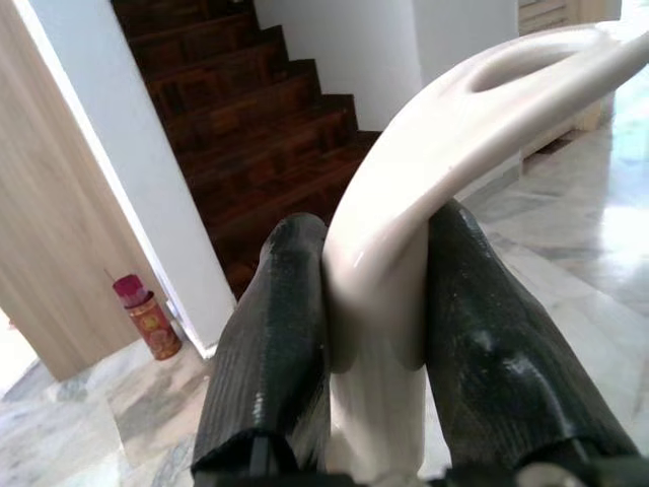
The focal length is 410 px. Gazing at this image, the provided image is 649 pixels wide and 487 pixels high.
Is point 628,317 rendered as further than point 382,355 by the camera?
Yes

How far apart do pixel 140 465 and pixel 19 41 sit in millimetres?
1144

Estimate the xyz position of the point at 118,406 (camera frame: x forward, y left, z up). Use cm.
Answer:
(120.6, 60.4, -50.0)

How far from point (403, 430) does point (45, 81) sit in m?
1.39

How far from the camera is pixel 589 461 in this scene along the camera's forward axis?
0.271ft

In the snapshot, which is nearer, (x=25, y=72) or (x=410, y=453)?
(x=410, y=453)

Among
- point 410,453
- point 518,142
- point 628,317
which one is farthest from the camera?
point 628,317

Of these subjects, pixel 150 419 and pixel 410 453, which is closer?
pixel 410 453

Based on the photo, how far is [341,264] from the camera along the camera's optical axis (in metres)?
0.07

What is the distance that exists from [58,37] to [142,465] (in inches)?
38.91

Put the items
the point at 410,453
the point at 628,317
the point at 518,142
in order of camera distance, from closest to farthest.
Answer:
the point at 518,142 < the point at 410,453 < the point at 628,317

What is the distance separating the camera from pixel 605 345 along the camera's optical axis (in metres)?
0.95

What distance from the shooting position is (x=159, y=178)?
0.96 metres

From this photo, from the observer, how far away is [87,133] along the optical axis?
1058mm

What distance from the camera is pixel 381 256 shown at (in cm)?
6.3

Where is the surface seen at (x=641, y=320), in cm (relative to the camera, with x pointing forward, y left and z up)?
(99.4, -78.1, -20.3)

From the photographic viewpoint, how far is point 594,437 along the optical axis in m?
0.08

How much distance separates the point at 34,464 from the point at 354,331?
4.628ft

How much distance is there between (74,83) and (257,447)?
994mm

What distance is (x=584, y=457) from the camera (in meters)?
0.08

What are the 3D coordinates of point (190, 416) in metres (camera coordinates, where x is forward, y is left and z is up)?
(1.096, 0.355, -0.481)

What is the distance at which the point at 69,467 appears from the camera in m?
1.05

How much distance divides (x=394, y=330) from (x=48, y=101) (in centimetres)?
139.4
